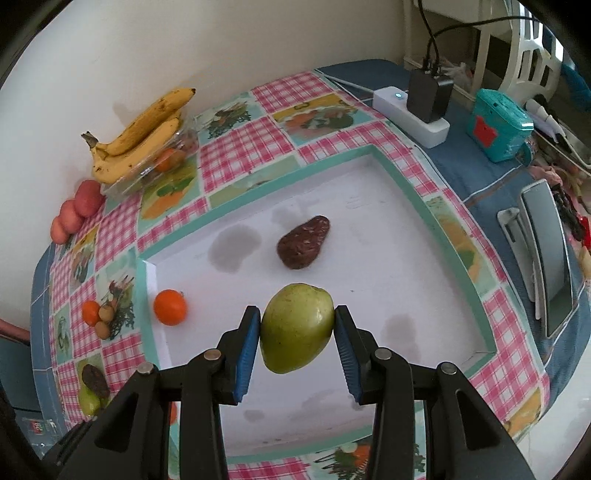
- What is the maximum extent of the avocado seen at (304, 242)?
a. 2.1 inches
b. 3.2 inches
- a. 2.1 inches
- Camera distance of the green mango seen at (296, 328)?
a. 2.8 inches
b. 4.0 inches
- b. 4.0 inches
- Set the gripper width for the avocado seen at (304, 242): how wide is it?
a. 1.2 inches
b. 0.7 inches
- a. 1.2 inches
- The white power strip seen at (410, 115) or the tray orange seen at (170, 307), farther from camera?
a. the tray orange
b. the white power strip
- b. the white power strip
